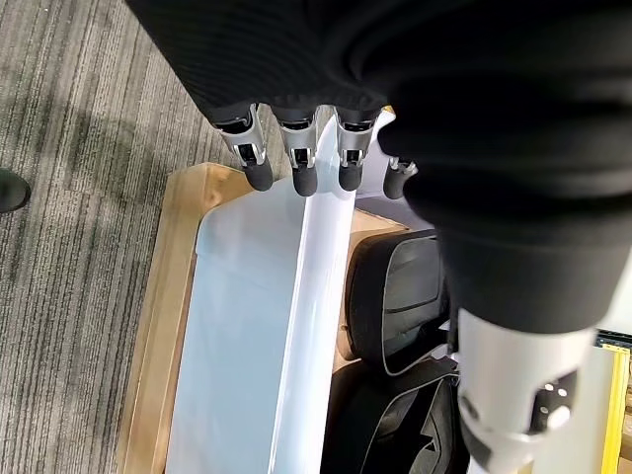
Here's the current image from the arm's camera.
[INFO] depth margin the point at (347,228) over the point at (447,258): 126 mm
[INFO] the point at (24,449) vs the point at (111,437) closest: the point at (24,449)
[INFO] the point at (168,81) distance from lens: 686 mm
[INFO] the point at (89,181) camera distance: 598 mm
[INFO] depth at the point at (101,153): 609 mm
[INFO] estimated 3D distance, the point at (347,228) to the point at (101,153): 638 mm
